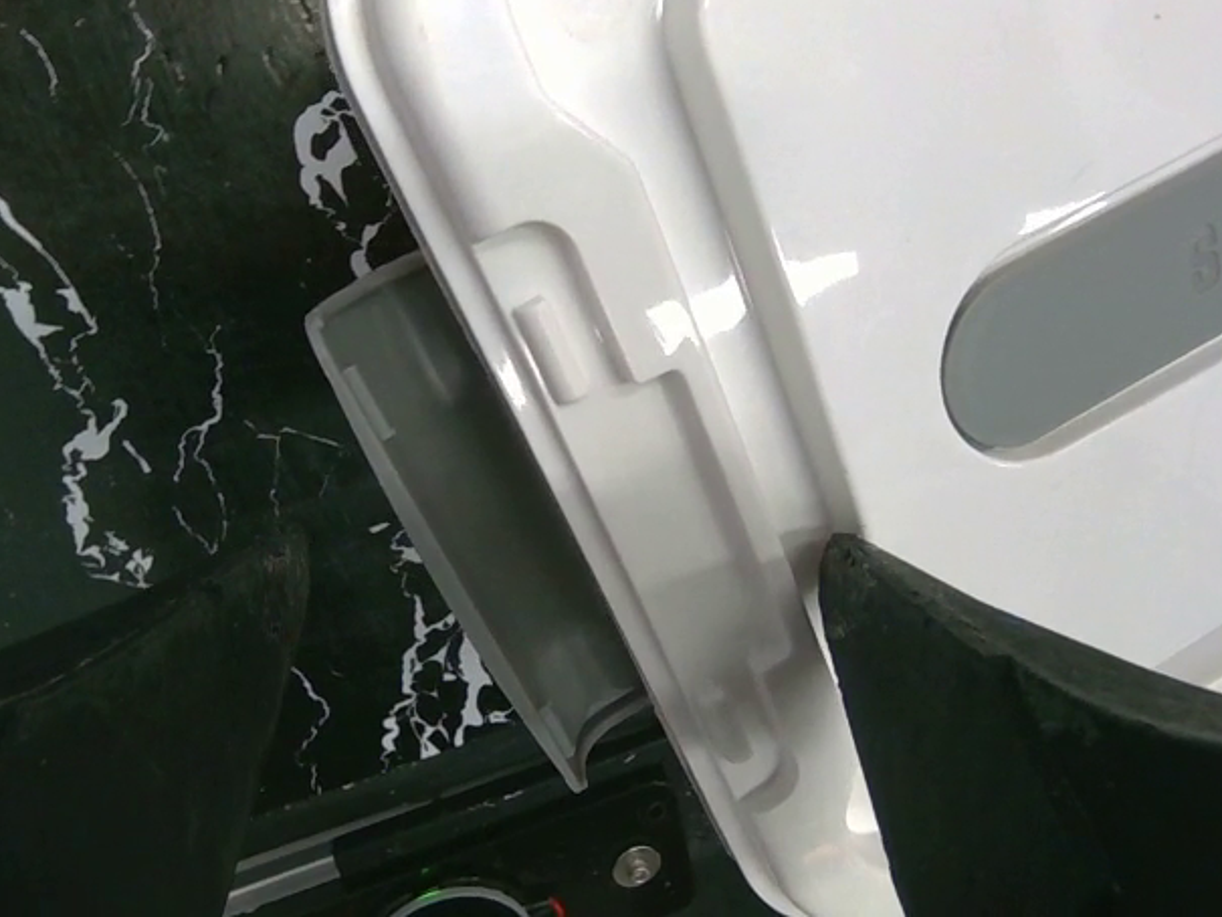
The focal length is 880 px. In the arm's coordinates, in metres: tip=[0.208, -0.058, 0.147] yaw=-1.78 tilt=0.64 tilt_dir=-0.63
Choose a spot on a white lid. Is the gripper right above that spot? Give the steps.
White lid: pixel (859, 205)
Where the gripper would land: (560, 544)
Error right in the image ~ 0.037 m
Error up in the image ~ 0.056 m
Image right, in the arm's axes = (cos(yaw), sin(yaw)) = (cos(-1.78), sin(-1.78)) = (-0.208, -0.978)
Image up, in the arm's axes = (-sin(yaw), cos(yaw)) = (0.978, -0.208)
Move = error right * image right + error up * image up = 0.037 * (-0.208, -0.978) + 0.056 * (0.978, -0.208) = (0.047, -0.048) m
Goal = tip + move = (0.208, -0.058) + (0.047, -0.048) = (0.255, -0.106) m
Length of the move = sqrt(0.047**2 + (-0.048)**2) = 0.067 m
Lined up (within 0.02 m)? 0.067 >= 0.02, so no
